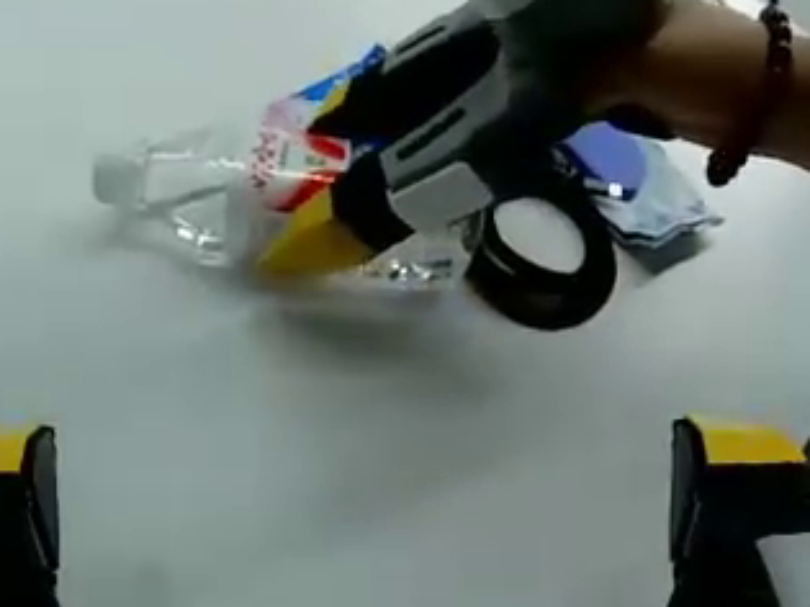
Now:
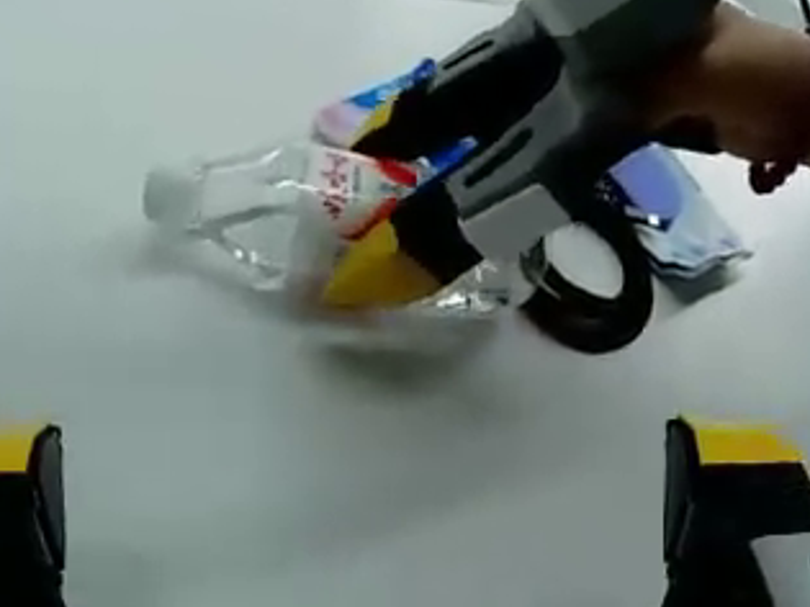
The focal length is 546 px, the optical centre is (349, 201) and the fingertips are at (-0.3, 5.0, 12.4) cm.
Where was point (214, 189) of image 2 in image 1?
[157, 171]
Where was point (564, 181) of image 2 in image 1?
[490, 158]
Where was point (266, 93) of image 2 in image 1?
[223, 83]
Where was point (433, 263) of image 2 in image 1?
[368, 236]
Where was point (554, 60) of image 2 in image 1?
[493, 43]
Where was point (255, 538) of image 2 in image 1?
[244, 530]
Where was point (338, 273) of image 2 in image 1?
[271, 245]
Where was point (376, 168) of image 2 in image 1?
[306, 144]
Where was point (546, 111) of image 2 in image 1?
[480, 92]
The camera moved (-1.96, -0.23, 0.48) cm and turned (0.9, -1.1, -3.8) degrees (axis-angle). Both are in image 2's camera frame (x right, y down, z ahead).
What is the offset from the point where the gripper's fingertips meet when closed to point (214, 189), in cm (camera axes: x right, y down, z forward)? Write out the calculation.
Match in image 1: (157, 171)
Lens distortion: too large to triangulate
Depth ≈ 22.7 cm
Right of the camera = (x - centre x) × depth / focal length = (214 - 349) × 22.7 / 546 = -5.6 cm
Down from the camera = (y - centre y) × depth / focal length = (189 - 201) × 22.7 / 546 = -0.5 cm
From the fingertips = (right, down, depth) - fingertips = (-5.6, -0.5, 22.7) - (-0.3, 5.0, 12.4) = (-5.3, -5.5, 10.3) cm
Would the fingertips close on that exact spot? no
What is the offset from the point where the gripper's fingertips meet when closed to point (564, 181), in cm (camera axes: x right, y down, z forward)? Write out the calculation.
Match in image 1: (490, 158)
Lens distortion: too large to triangulate
Depth ≈ 16.6 cm
Right of the camera ≈ 6.9 cm
Down from the camera ≈ -0.6 cm
From the fingertips = (right, down, depth) - fingertips = (6.9, -0.6, 16.6) - (-0.3, 5.0, 12.4) = (7.2, -5.6, 4.2) cm
Would the fingertips close on that exact spot? no
